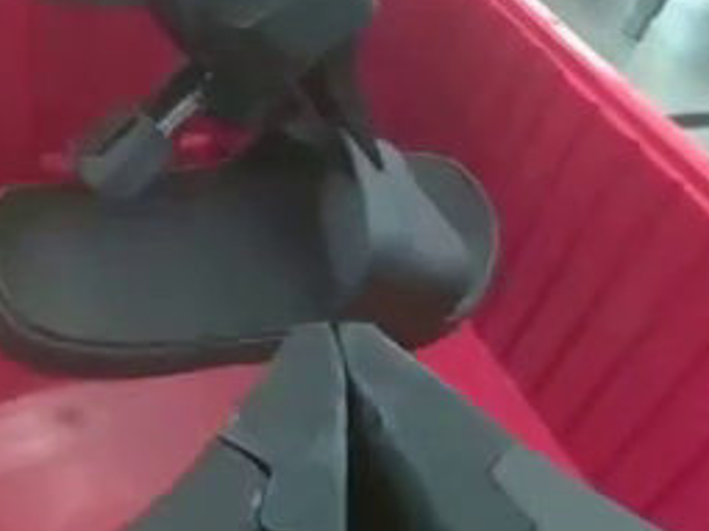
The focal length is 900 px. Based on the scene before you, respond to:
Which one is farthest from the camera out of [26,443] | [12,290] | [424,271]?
[26,443]

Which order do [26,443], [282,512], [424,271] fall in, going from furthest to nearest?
[26,443], [424,271], [282,512]

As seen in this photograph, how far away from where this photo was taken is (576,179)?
1.769 feet

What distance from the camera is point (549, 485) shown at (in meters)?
0.070

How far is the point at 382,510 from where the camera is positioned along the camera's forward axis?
81 mm

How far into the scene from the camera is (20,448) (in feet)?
1.566

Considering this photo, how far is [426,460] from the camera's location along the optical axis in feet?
0.240

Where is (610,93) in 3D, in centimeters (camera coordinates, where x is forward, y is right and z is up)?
(51.6, 13.9, 9.5)

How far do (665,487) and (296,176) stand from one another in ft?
0.931

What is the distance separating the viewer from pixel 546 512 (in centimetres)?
6.6

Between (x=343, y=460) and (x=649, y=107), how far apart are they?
46.4cm

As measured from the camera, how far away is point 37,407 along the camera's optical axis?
1.635ft

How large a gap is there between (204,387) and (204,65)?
0.838ft

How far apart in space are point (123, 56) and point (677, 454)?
1.264 ft

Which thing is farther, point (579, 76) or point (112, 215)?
point (579, 76)

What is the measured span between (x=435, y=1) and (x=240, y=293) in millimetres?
320

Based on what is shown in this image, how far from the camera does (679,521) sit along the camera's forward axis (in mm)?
524

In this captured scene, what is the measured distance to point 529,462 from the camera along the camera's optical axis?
74 millimetres

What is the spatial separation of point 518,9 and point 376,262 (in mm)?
256

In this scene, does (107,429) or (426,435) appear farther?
(107,429)

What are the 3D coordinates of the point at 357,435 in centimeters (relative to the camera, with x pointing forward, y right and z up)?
(8.7, 0.0, -1.6)

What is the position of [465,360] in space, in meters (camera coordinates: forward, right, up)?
(0.613, 0.071, -0.062)

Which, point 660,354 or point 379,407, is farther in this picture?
point 660,354
